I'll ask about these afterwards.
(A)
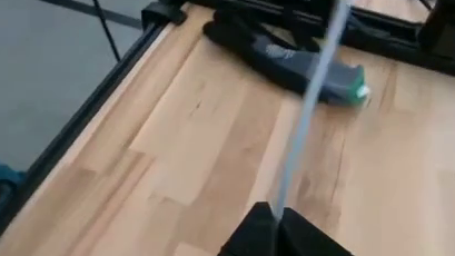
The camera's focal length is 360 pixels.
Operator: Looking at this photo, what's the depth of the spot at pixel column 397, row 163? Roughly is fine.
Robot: About 0.4 metres.
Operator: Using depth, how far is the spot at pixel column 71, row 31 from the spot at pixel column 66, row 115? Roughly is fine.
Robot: About 0.5 metres.
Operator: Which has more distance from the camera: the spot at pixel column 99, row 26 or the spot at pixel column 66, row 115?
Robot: The spot at pixel column 99, row 26.
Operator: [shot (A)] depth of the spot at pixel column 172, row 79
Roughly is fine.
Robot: About 0.4 metres.
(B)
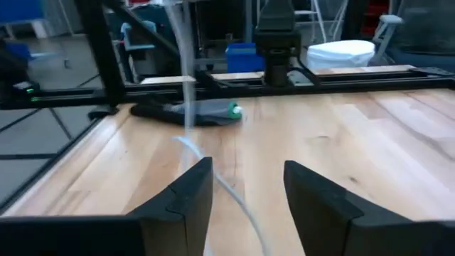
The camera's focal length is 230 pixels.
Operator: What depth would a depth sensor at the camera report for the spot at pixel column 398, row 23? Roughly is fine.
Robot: About 1.7 metres.
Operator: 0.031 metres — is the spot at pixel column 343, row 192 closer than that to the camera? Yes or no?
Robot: No.
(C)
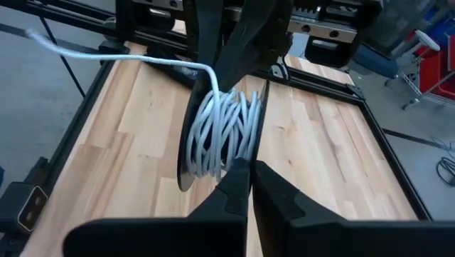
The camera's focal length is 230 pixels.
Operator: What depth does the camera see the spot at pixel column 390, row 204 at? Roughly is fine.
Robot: About 0.5 metres.
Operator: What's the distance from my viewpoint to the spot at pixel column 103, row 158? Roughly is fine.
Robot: About 0.4 metres.
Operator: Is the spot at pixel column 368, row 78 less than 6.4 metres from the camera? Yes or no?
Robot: Yes.
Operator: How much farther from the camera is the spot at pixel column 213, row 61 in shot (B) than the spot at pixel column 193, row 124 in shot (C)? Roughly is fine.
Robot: 2.6 metres.
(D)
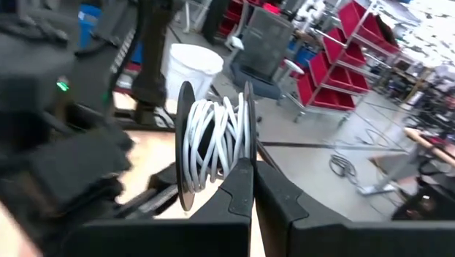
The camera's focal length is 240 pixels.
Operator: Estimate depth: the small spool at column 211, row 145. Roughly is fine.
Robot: About 0.1 metres.
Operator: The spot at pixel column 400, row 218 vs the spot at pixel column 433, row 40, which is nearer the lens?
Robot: The spot at pixel column 400, row 218.
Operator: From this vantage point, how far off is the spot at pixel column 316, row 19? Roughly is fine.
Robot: About 3.2 metres.
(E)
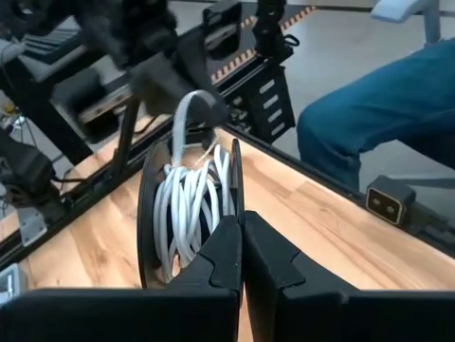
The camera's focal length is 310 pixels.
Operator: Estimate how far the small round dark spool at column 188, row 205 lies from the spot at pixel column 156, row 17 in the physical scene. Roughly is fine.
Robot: About 0.2 metres.
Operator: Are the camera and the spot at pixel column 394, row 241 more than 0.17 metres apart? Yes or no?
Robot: Yes.
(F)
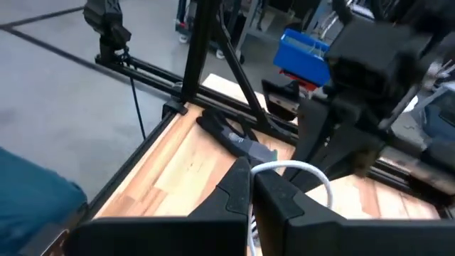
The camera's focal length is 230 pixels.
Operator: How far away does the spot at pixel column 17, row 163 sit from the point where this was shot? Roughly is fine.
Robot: About 0.5 metres.
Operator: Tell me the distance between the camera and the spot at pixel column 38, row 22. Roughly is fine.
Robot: About 2.0 metres.
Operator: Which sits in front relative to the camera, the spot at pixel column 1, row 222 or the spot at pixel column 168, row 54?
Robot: The spot at pixel column 1, row 222.
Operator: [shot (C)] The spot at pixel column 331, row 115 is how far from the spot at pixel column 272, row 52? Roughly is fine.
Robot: About 0.6 metres.
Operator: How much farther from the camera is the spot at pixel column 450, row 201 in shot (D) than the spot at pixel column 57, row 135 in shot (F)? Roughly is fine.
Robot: 0.6 metres.
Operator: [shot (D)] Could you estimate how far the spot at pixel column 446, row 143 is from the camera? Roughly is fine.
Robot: About 2.0 metres.
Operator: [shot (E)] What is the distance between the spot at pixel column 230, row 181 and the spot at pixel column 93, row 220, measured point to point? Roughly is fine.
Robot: About 0.5 metres.
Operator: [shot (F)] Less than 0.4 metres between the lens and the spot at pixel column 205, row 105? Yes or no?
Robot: No.
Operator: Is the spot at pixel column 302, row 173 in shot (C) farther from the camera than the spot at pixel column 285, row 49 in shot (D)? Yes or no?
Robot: No.
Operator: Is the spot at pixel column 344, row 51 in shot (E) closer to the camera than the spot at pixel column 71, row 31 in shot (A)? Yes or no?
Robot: No.
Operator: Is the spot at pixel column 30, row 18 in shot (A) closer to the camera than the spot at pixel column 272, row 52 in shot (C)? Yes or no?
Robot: No.
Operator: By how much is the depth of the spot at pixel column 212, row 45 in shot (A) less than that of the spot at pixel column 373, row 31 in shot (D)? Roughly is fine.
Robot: 2.3 metres.
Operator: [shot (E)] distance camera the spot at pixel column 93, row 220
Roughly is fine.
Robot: About 0.6 metres.
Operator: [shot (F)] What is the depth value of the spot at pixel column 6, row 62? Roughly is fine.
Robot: About 1.6 metres.
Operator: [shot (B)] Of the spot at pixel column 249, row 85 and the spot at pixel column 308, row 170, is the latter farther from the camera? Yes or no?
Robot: No.
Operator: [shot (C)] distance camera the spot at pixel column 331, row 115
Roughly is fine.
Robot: About 0.7 metres.
